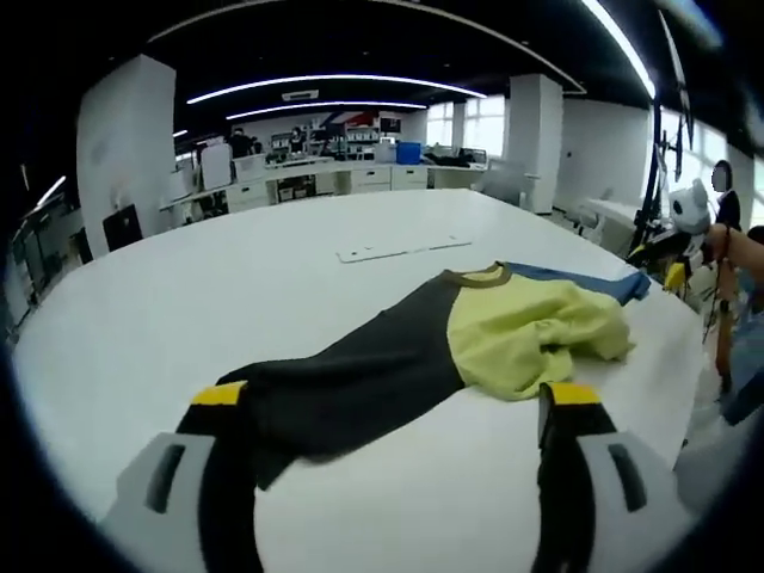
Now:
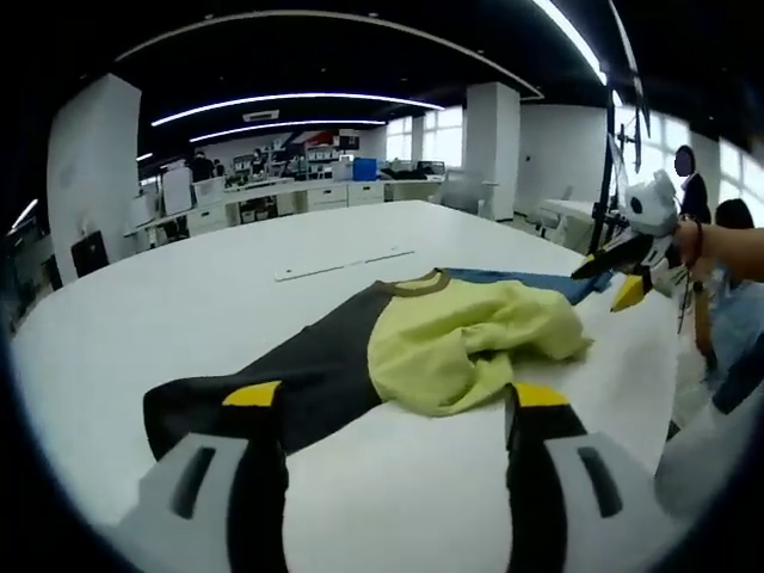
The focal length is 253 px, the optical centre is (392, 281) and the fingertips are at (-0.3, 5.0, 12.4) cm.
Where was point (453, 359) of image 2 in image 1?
[528, 351]
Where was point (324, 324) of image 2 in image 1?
[399, 309]
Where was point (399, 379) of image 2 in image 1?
[482, 365]
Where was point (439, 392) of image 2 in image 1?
[515, 379]
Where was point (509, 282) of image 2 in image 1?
[564, 281]
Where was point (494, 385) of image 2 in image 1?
[557, 376]
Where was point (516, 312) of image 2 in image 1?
[578, 311]
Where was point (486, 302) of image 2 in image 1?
[552, 300]
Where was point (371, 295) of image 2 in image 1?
[441, 284]
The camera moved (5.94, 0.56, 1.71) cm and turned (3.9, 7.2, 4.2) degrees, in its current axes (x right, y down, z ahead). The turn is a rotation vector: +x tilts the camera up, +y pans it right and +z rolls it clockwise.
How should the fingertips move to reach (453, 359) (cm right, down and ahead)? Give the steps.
In image 1: (528, 351)
Lens distortion: too large to triangulate
Estimated depth ≈ 21.3 cm
Right of the camera ≈ 5.4 cm
Down from the camera ≈ 7.0 cm
Offset = (right, down, depth) - fingertips = (5.4, 7.0, 21.3) - (-0.3, 5.0, 12.4) = (5.7, 2.0, 8.9) cm
Would closing now pinch that exact spot? no
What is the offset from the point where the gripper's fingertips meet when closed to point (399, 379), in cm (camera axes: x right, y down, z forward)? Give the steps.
In image 1: (482, 365)
Lens distortion: too large to triangulate
Estimated depth ≈ 22.4 cm
Right of the camera ≈ 0.6 cm
Down from the camera ≈ 9.1 cm
Offset = (right, down, depth) - fingertips = (0.6, 9.1, 22.4) - (-0.3, 5.0, 12.4) = (0.9, 4.1, 10.0) cm
Would closing now pinch that exact spot? no
